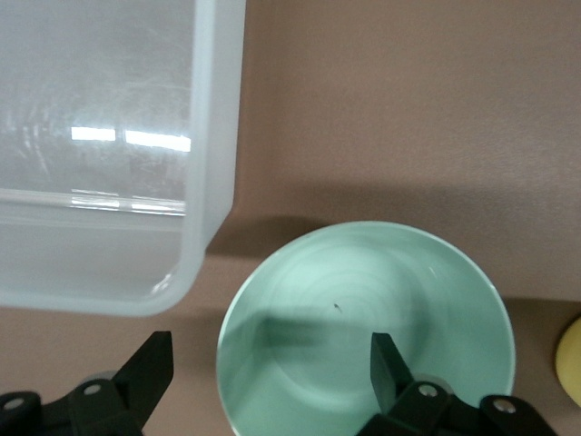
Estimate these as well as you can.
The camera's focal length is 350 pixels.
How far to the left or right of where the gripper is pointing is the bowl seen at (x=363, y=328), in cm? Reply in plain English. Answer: The left/right displacement of the bowl seen at (x=363, y=328) relative to the tool tip is 4.6 centimeters right.
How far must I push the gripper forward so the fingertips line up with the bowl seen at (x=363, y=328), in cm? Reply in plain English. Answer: The axial distance from the jaws to the bowl seen at (x=363, y=328) is 1.7 centimeters.
